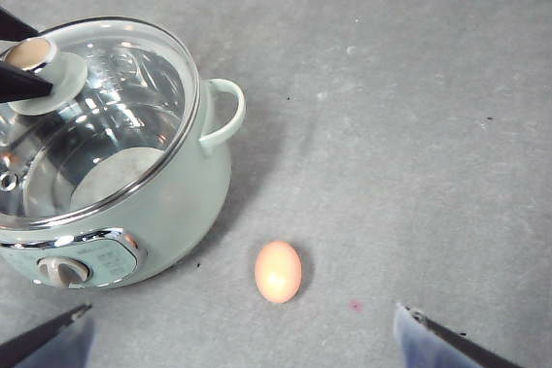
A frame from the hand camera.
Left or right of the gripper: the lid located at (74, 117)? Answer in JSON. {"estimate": "left"}
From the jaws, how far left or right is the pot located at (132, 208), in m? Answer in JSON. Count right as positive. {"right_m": -0.095}
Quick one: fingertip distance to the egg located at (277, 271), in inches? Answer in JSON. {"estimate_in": 9.9}
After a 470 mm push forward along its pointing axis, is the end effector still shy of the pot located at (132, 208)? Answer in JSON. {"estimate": false}
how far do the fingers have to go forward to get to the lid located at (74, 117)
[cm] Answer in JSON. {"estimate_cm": 34.9}
